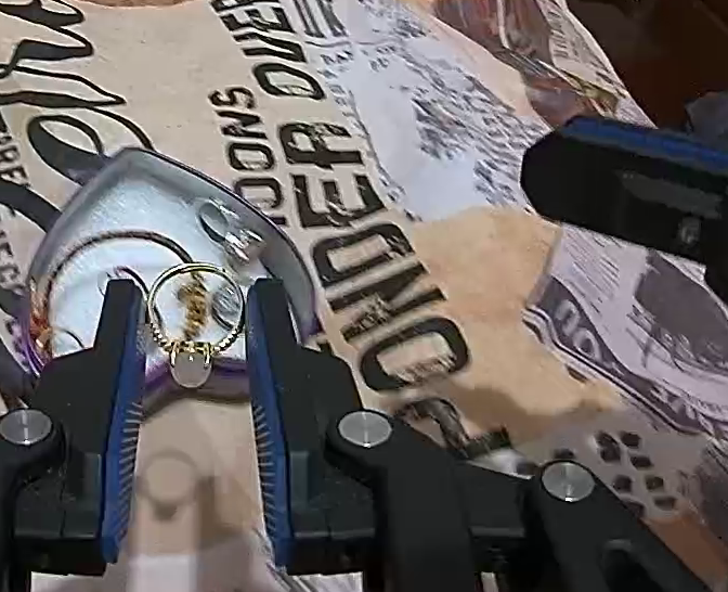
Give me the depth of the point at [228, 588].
Approximately 19 cm.
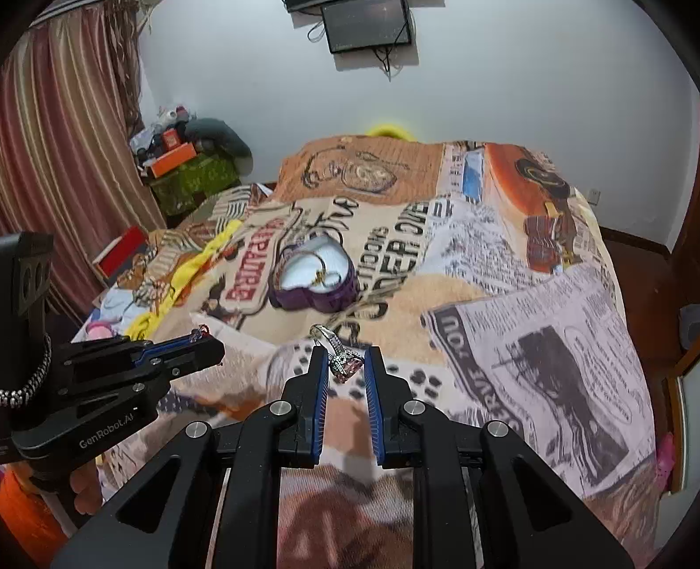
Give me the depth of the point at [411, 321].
Approximately 23 cm.
